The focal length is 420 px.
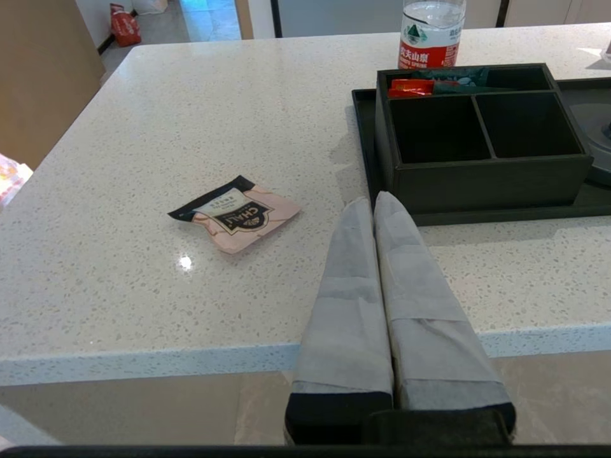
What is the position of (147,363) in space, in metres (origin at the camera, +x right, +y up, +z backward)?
(-0.116, -0.100, -0.313)

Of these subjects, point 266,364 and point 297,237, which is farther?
point 297,237

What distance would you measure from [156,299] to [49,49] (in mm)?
2397

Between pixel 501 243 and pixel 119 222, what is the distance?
351 mm

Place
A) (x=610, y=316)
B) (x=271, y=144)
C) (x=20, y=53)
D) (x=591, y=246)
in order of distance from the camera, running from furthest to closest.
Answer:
(x=20, y=53), (x=271, y=144), (x=591, y=246), (x=610, y=316)

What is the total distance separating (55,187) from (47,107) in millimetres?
2015

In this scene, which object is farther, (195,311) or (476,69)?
(476,69)

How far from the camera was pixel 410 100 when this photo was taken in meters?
0.37

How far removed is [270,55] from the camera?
672 millimetres

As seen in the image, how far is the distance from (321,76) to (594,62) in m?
0.41

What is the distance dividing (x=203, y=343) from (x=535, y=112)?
35.5 centimetres

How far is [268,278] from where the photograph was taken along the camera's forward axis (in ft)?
1.12

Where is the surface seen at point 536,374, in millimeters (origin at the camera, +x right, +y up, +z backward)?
(648, -411, -1117)

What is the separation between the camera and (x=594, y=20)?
1.67 m

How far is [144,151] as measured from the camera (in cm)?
48.9

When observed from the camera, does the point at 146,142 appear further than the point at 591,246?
Yes

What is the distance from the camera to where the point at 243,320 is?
1.040 ft

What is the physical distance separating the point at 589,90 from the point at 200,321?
0.56m

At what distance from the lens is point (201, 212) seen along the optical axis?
0.39 m

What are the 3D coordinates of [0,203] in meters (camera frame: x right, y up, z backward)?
(-1.160, 0.095, -1.652)

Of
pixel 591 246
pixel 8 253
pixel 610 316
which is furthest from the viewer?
pixel 8 253

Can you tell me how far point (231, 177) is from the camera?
442 mm

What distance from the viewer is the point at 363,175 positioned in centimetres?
43.1
